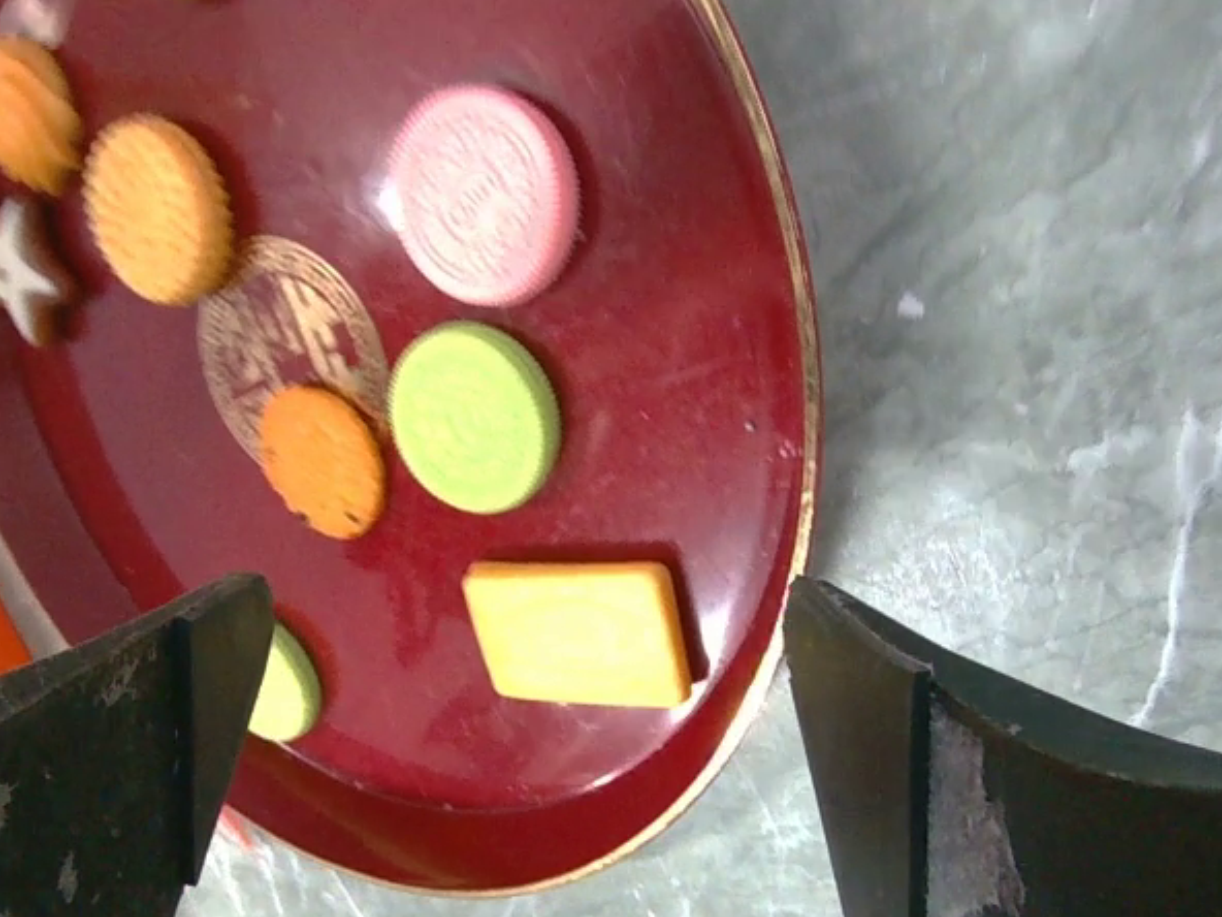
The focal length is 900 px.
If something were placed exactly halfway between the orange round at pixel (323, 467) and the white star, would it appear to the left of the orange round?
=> Yes
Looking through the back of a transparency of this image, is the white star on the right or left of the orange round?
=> Right
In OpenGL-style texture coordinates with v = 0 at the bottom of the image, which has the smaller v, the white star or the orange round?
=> The orange round
